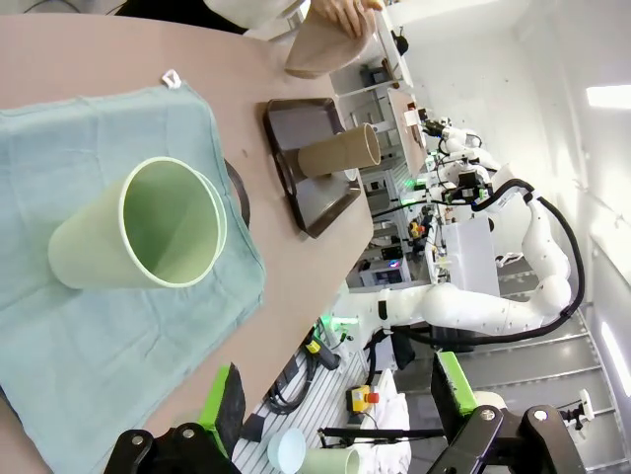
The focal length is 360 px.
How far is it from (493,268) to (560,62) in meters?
2.766

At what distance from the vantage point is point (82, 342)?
0.283 meters

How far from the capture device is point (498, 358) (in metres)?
3.522

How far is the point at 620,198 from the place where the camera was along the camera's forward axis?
2514mm

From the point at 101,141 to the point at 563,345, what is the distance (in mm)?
4415

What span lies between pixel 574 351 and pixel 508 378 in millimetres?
877

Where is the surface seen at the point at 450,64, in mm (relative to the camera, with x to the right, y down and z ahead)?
(1830, -2423, 4234)

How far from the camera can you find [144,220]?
0.890 feet

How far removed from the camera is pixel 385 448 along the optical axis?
3.649ft

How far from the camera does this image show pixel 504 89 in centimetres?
405.2

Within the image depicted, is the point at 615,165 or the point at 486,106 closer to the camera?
the point at 615,165

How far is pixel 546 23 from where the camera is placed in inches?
117.45

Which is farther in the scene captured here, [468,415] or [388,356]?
[388,356]

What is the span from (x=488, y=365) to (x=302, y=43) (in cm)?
383.6

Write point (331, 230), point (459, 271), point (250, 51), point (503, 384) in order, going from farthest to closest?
point (503, 384)
point (459, 271)
point (331, 230)
point (250, 51)

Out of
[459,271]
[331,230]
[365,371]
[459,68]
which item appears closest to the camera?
[331,230]

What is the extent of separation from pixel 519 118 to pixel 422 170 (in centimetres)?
238.4

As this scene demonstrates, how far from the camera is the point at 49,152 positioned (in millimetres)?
269

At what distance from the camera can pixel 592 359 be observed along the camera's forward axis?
9.549 feet

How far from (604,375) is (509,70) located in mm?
3915

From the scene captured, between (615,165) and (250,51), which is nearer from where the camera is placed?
(250,51)

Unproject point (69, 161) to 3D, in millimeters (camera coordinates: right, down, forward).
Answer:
(-245, -81, 292)

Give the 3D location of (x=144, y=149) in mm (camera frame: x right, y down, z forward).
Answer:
(-203, -111, 384)
